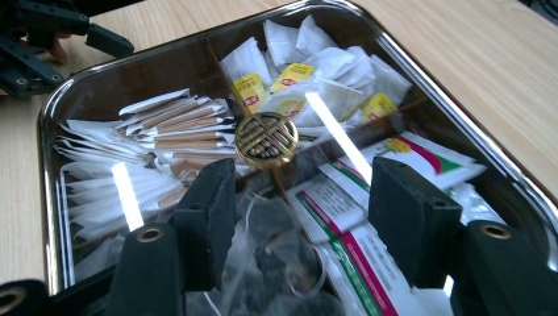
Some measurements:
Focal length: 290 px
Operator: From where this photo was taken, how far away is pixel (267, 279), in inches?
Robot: It's about 5.6 in away.
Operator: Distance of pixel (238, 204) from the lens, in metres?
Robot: I'd estimate 0.162 m.
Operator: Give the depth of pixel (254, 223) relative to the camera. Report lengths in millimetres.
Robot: The camera is 154 mm from pixel (254, 223).
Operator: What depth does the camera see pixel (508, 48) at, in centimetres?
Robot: It's roughly 29.4 cm from the lens.
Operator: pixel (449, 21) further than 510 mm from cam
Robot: No.
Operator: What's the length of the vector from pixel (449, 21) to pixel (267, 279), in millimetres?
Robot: Roughly 337 mm.
